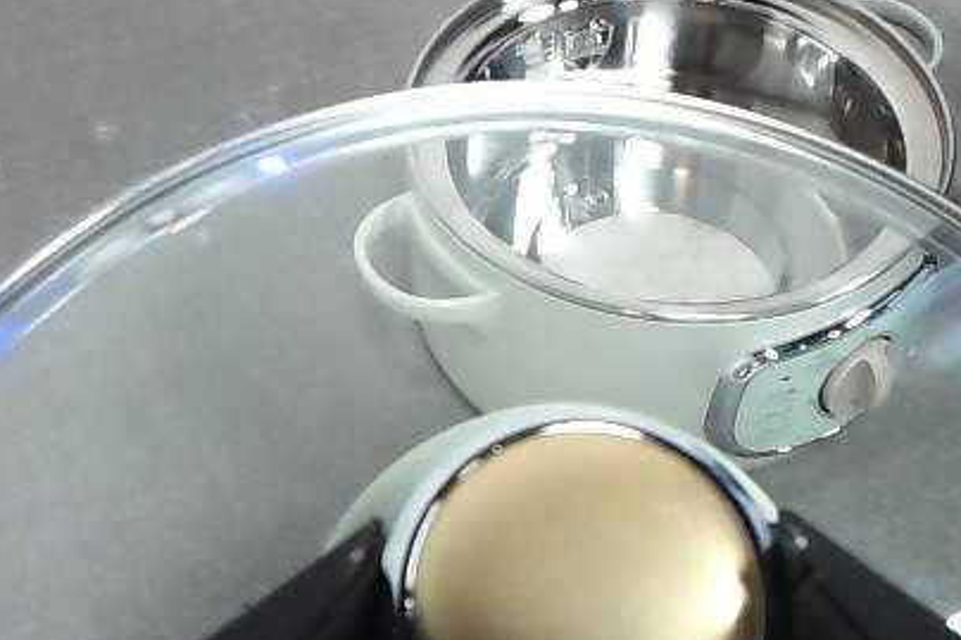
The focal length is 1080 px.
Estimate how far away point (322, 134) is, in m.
0.190
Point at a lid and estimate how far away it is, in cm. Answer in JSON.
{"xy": [143, 438], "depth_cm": 51.7}
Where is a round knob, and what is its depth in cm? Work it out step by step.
Position in the image: (588, 591)
Endpoints: (415, 606), (762, 606)
Span in the image = 762 - 415 = 347 px
Actual span ~ 3.4 cm
Distance = focal length * actual span / span in the image = 1080 * 3.4 / 347 = 10.6 cm
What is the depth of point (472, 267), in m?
0.422
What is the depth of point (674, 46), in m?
0.557
